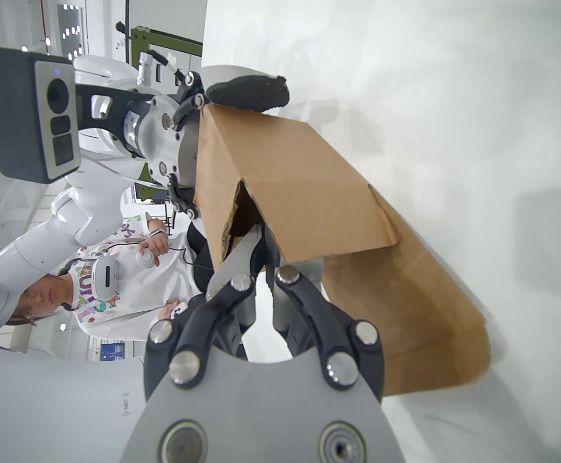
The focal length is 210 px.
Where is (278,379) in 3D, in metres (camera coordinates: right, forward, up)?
(0.001, 0.056, -0.044)

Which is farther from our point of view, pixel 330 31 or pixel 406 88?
pixel 330 31

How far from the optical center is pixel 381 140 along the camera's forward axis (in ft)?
0.388

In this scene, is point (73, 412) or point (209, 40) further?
point (209, 40)

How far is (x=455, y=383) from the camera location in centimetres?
8.5

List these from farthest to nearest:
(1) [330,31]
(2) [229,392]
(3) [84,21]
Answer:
(3) [84,21] > (1) [330,31] > (2) [229,392]

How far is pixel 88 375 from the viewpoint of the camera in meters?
0.348

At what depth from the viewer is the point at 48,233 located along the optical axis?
0.358 metres

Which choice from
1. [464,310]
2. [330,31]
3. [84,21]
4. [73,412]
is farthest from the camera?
[84,21]

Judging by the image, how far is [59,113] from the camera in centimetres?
10.5

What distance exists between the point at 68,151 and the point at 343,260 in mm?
187

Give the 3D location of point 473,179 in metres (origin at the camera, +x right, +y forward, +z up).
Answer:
(0.082, 0.082, 0.017)

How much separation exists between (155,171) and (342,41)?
0.581 ft

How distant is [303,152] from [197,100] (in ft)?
0.256

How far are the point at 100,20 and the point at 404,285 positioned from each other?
6849mm

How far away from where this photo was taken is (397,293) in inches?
4.36

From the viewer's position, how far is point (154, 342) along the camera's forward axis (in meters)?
0.063

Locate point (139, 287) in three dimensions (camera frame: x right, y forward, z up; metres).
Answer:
(-0.520, 0.773, -0.260)

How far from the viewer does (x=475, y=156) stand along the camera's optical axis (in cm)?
8.1

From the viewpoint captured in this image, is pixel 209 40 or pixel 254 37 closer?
pixel 254 37

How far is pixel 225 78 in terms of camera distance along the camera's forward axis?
11.5 cm

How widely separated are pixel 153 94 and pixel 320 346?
22.7 centimetres

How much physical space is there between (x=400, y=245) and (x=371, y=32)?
4.86 inches
